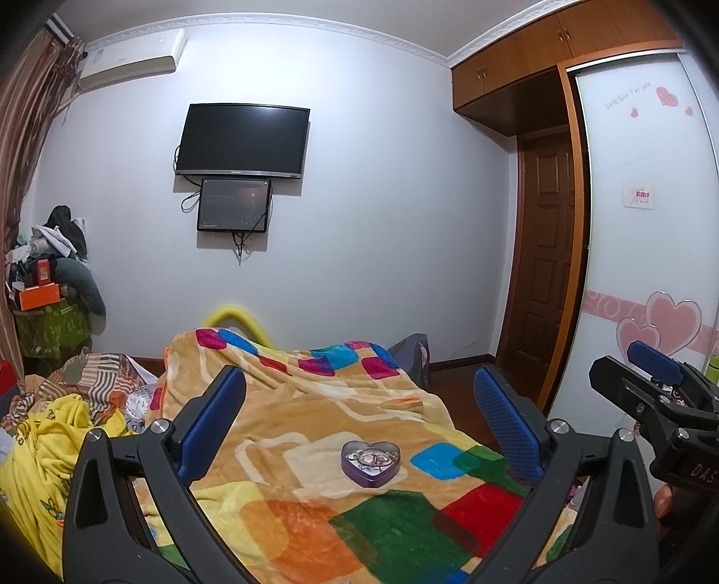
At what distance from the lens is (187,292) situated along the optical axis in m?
1.353

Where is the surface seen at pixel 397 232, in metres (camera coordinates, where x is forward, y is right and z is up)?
(1.717, 0.234, 0.367)

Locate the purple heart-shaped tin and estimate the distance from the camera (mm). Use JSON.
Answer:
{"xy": [370, 462], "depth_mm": 397}

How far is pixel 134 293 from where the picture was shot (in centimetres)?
122.4

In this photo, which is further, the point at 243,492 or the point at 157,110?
the point at 157,110

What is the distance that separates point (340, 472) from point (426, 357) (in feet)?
4.366

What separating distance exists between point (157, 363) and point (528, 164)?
8.776 feet

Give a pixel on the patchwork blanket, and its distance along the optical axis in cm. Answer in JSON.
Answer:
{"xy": [314, 404], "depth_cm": 54.5}

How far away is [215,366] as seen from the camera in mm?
675

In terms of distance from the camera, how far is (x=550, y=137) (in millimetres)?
1511

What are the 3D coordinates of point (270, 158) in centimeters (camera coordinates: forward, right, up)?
(131.1, -47.9, 70.3)

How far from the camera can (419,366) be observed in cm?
160.5

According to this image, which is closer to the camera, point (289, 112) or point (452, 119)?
point (289, 112)

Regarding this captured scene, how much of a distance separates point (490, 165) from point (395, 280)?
1.258 meters

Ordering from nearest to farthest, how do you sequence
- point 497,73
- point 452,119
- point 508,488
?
1. point 508,488
2. point 497,73
3. point 452,119

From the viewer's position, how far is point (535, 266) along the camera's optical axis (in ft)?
5.909

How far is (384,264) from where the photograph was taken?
5.674 feet

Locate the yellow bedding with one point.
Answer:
(40, 454)

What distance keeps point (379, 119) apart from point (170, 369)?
1.727 meters

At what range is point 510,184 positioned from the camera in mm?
1987
